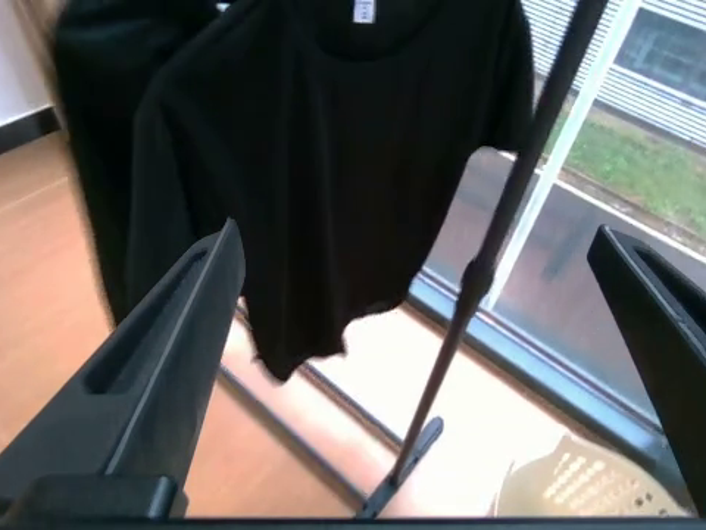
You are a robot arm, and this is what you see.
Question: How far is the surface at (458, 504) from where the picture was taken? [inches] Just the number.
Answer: 42.5

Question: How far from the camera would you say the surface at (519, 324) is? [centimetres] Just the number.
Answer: 139.7

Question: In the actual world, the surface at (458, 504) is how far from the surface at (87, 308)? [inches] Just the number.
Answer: 43.7

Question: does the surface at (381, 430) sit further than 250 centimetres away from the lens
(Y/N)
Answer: N

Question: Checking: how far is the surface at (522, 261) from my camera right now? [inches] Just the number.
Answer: 52.4

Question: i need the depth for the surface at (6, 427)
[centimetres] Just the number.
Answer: 115.6

